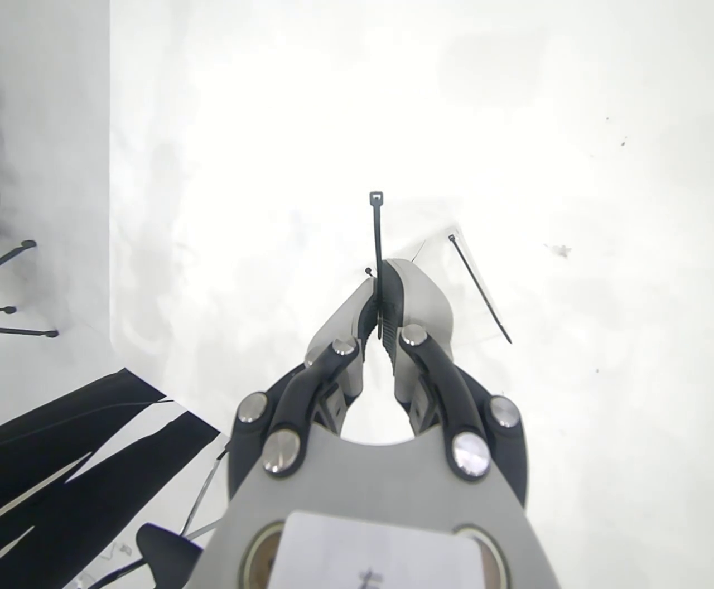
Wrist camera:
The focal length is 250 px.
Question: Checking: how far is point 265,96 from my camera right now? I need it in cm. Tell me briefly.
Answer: Around 24.2 cm.

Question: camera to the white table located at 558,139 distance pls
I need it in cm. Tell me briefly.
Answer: About 18.2 cm from the camera.

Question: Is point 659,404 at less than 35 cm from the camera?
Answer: yes

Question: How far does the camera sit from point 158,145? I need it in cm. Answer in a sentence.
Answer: The depth is 29.2 cm.

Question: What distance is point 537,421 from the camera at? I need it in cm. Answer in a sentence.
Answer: Point 537,421 sits about 22.9 cm away.

